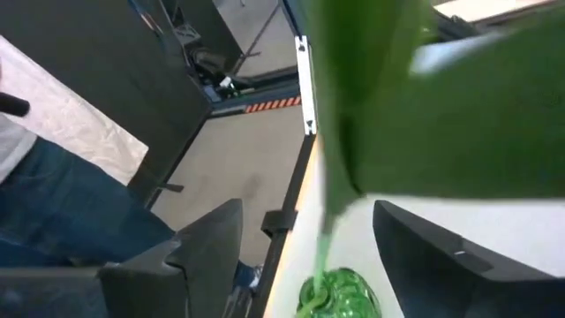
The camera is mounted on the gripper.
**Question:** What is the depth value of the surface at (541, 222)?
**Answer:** 0.24m

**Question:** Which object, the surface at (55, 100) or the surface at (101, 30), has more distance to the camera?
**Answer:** The surface at (101, 30)

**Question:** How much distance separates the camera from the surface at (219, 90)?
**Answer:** 0.60m

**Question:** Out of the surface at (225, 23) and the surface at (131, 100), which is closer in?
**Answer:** The surface at (131, 100)

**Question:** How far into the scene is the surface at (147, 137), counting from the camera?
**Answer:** 2.05m

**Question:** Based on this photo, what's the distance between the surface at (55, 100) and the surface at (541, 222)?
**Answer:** 1.99m

